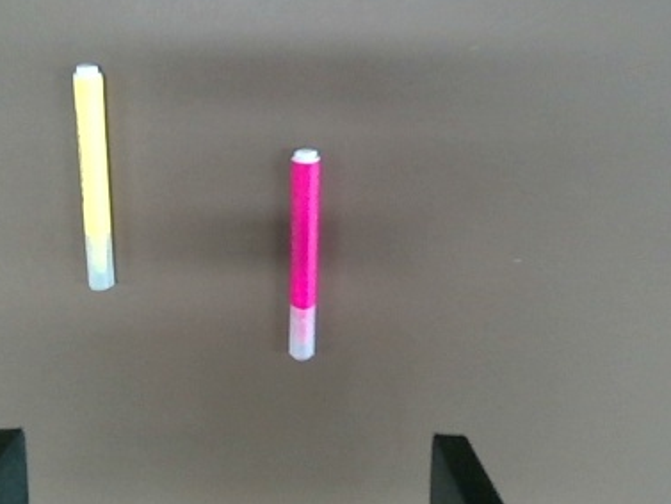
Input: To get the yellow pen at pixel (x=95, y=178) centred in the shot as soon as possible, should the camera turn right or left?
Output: left
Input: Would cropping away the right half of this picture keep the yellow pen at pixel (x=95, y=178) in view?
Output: yes
